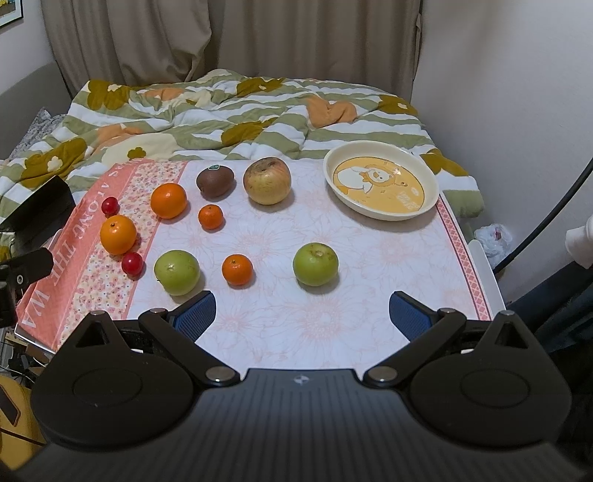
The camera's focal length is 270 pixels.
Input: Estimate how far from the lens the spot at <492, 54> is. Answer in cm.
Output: 64.8cm
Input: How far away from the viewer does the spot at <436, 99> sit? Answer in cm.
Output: 109.8cm
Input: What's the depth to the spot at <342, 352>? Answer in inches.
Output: 11.1in
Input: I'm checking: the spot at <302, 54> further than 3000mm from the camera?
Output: no
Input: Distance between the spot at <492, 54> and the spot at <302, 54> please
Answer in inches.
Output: 39.6in
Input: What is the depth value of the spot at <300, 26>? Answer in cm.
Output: 118.5cm
